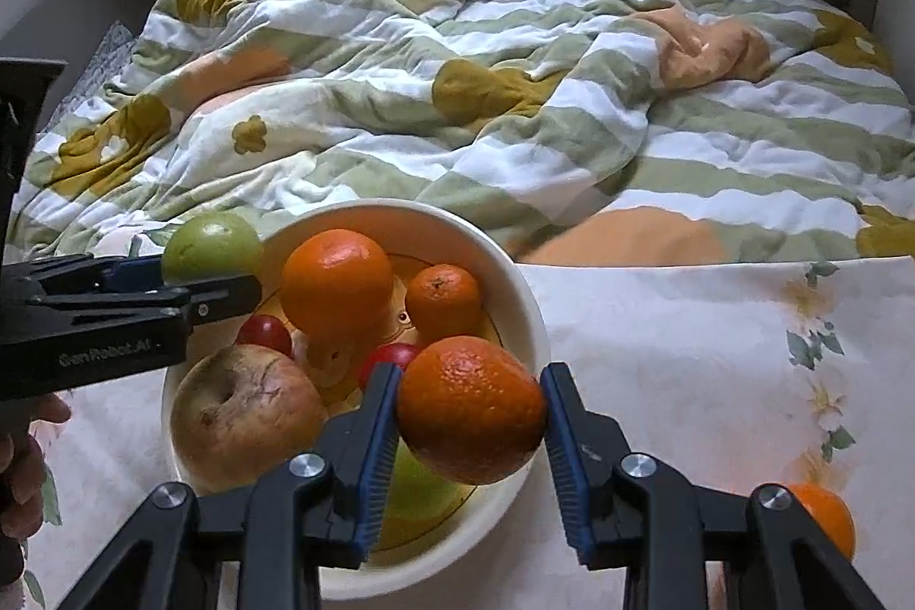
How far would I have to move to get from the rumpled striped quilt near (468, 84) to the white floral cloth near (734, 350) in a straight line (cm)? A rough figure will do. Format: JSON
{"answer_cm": 49}
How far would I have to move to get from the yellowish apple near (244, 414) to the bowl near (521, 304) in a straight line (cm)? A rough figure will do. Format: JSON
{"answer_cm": 12}
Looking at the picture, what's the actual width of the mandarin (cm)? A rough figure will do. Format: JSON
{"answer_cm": 4}
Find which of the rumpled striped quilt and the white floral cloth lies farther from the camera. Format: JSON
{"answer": "rumpled striped quilt"}
